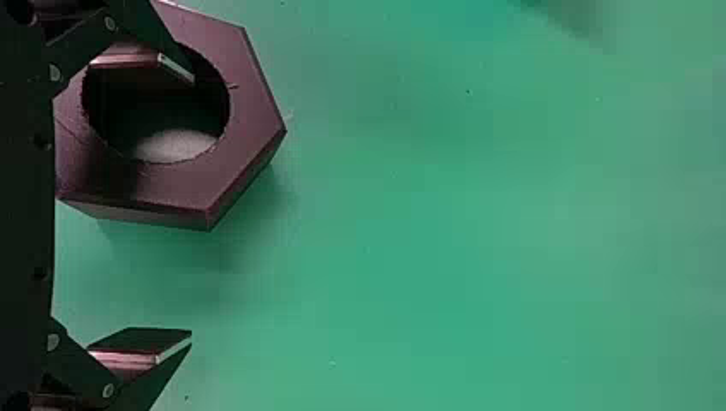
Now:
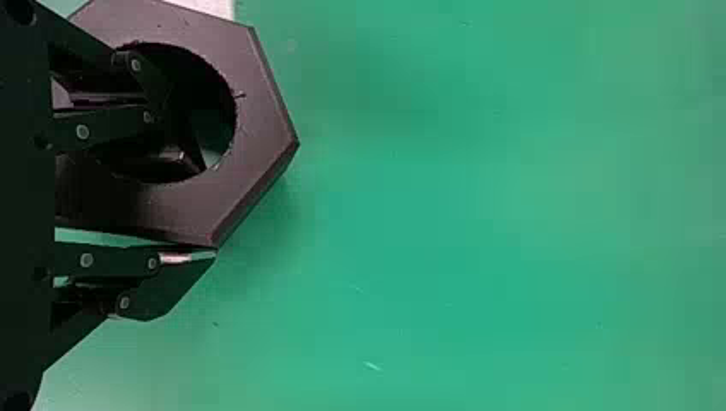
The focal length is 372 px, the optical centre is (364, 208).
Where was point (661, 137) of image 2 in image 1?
[668, 211]
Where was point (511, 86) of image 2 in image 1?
[512, 157]
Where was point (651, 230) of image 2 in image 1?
[651, 308]
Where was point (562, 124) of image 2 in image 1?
[563, 196]
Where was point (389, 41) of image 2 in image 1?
[391, 111]
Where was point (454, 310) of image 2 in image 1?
[434, 388]
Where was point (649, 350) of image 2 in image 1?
out of view
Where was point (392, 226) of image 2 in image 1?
[378, 299]
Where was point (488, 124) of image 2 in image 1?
[486, 195]
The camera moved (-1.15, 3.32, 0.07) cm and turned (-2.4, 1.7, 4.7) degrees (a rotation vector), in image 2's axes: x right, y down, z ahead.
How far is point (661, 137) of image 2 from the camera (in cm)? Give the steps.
Match in image 1: (668, 211)
Lens distortion: small
Without the rotation = (668, 211) rotated by (2.4, -1.7, -4.7) degrees = (649, 172)
Parallax in y = 172 - 137 = 35 px
Pixels from centre = 172 - 208 = -36 px
Depth = (focal length × move down - pixels from centre × move ahead) / parallax = (372 × 3.32 - (-36) × 0.07) / 35 = (1235.04 - (-2.52)) / 35 = 1237.56 / 35 = 35.4 cm
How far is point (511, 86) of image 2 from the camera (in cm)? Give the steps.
Match in image 1: (512, 157)
Lens distortion: small
Without the rotation = (512, 157) rotated by (2.4, -1.7, -4.7) degrees = (495, 130)
Parallax in y = 130 - 86 = 44 px
Pixels from centre = 130 - 208 = -78 px
Depth = (focal length × move down - pixels from centre × move ahead) / parallax = (372 × 3.32 - (-78) × 0.07) / 44 = (1235.04 - (-5.46)) / 44 = 1240.5 / 44 = 28.2 cm
